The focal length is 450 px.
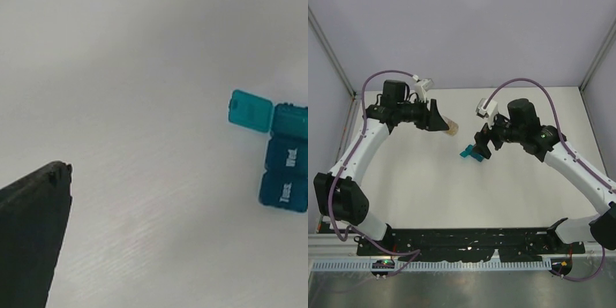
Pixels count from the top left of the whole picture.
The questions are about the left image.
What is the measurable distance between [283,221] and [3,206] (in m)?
0.30

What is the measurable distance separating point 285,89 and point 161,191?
140 millimetres

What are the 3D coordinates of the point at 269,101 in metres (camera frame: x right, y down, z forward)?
(0.095, -0.044, 0.364)

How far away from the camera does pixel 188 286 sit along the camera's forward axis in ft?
1.24

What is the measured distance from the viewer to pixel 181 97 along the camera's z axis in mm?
396

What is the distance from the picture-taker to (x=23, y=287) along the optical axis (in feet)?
0.39

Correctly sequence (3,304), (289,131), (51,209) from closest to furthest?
1. (3,304)
2. (51,209)
3. (289,131)

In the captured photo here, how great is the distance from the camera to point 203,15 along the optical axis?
40.3cm

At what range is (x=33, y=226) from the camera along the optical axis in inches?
4.92

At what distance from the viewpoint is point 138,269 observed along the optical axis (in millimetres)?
383

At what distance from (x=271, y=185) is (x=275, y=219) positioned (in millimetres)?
35

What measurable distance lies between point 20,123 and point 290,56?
24.7 cm

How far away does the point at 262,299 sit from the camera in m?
0.37

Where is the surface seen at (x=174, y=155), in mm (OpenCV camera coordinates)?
(19, 1, 391)

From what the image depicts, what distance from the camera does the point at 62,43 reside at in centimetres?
41.5

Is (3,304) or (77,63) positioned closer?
(3,304)

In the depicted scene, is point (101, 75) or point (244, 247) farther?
point (101, 75)

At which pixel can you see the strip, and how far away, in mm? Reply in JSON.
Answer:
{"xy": [291, 158], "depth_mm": 358}
